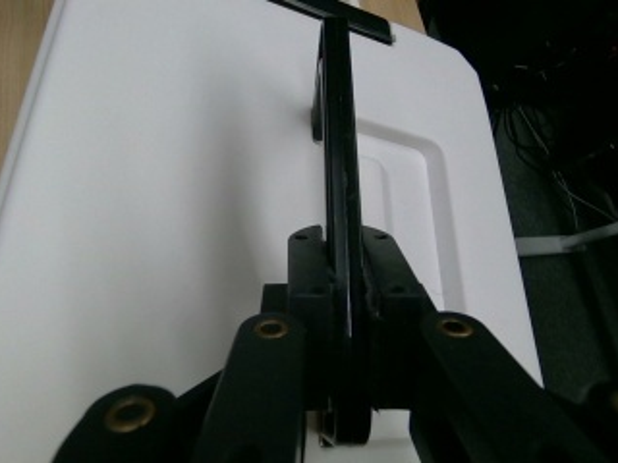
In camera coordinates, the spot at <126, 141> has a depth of 17 centimetres.
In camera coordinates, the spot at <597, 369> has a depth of 150 centimetres.
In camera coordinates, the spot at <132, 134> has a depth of 17 centimetres.
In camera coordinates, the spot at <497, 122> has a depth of 168 centimetres.
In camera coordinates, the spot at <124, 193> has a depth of 16 centimetres.
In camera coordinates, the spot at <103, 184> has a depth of 16 centimetres.
